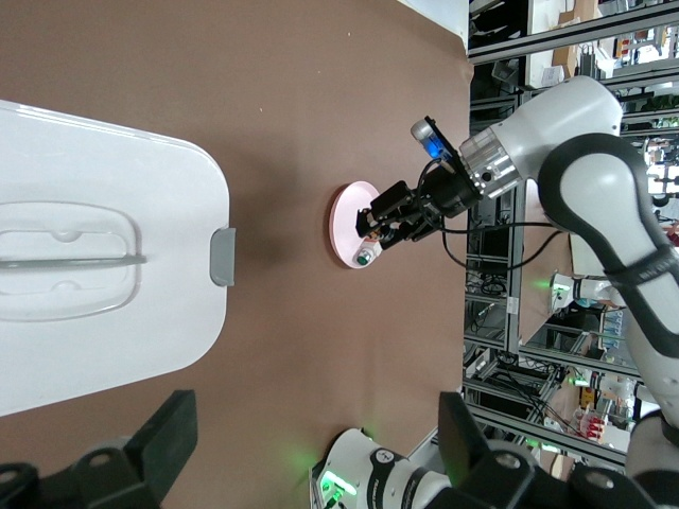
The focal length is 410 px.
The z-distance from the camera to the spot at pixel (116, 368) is thirty-seven centimetres.
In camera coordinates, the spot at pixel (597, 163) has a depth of forty centimetres.
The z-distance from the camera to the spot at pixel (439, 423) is fifteen centimetres.
